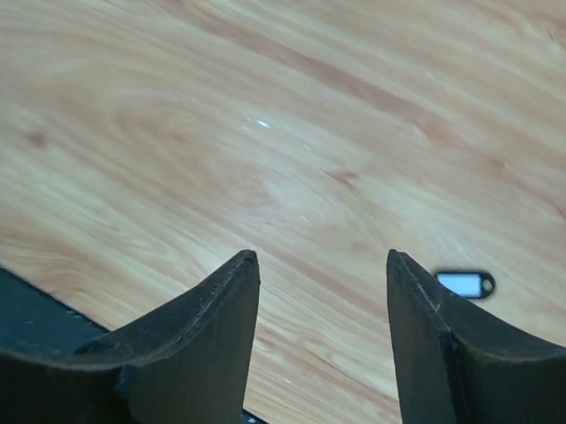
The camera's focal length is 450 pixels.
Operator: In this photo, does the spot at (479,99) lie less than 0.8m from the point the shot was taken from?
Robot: Yes.
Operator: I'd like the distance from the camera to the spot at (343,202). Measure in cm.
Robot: 33.7cm.
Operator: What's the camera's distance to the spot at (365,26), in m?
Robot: 0.326m.
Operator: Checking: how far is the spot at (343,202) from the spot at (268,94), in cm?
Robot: 10.1cm.
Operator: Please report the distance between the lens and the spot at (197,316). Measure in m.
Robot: 0.092m.
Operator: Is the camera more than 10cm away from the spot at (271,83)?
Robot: Yes.
